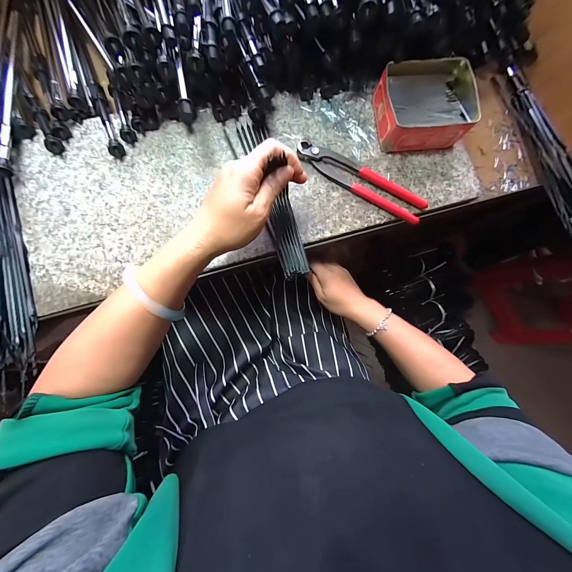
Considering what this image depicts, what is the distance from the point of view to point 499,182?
38.8 cm

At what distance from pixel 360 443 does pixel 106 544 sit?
0.208 meters

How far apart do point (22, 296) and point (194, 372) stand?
0.247 metres

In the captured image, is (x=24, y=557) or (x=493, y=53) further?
(x=493, y=53)

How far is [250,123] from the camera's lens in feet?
1.143

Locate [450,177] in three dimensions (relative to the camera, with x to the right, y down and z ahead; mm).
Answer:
(242, -159, 355)

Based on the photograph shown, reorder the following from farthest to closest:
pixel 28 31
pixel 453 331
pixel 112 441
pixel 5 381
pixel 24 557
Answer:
1. pixel 453 331
2. pixel 28 31
3. pixel 5 381
4. pixel 112 441
5. pixel 24 557

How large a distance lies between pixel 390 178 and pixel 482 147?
187 mm

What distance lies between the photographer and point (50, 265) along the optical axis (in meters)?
0.315

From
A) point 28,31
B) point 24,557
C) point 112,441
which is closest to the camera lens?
point 24,557

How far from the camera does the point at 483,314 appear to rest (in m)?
1.234

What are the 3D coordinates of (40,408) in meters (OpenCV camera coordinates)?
(-0.192, 0.096, 0.190)

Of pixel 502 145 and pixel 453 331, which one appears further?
pixel 453 331

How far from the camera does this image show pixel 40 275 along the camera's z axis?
0.312 meters

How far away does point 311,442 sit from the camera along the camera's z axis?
0.796ft

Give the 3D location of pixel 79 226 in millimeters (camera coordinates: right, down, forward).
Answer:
(-275, -79, 322)

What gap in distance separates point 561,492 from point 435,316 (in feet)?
2.622

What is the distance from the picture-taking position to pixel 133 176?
0.334m

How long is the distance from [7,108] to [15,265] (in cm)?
20.7

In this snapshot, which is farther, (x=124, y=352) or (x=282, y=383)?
(x=282, y=383)

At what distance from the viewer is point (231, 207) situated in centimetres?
20.8

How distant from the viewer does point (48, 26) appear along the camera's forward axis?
0.339 meters

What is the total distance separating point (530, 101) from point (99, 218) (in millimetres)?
668
